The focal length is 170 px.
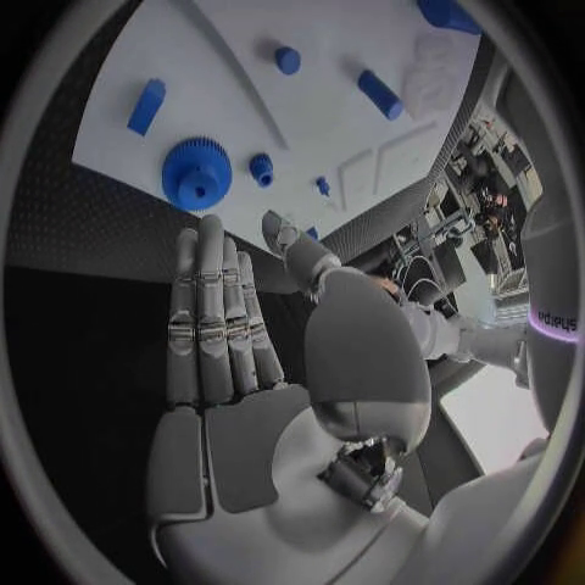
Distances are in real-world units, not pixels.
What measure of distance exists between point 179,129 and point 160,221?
0.302 feet

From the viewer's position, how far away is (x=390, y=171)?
0.21 m

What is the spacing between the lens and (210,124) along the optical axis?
9.0cm

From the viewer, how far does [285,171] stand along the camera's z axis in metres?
0.16

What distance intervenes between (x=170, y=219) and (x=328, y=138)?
0.602 feet

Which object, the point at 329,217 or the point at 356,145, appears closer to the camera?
the point at 356,145

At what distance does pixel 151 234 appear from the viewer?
0.15 meters

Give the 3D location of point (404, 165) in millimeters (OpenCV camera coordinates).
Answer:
(196, -171, 205)

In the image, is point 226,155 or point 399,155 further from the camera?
point 399,155

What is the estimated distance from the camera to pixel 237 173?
0.14 metres

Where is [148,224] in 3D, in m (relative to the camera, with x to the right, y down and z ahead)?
(-0.152, -0.058, 0.134)

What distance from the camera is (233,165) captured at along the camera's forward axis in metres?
0.13

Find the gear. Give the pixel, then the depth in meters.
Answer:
(195, 172), 0.100 meters

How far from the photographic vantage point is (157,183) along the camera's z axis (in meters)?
0.10

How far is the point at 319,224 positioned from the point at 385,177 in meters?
0.14

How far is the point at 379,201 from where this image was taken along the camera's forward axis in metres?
0.30

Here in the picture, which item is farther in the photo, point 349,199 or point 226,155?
point 349,199
